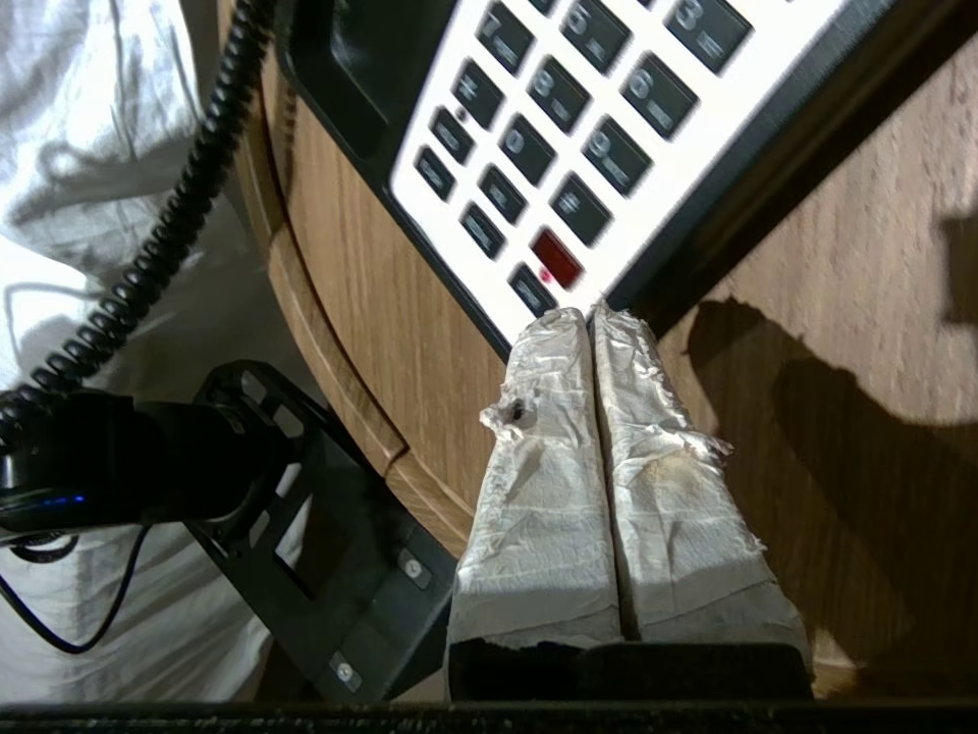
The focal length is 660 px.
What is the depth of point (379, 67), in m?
0.217
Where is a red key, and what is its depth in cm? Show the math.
Pixel: (555, 258)
Edge pixels: (538, 238), (575, 282)
Size in the image = sqrt((575 - 538)**2 + (282 - 238)**2) = 57 px
True size ~ 1.4 cm
Depth = focal length * true size / size in the image = 660 * 1.4 / 57 = 16.2 cm
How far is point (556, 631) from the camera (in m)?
0.070
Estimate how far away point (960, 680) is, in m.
0.157
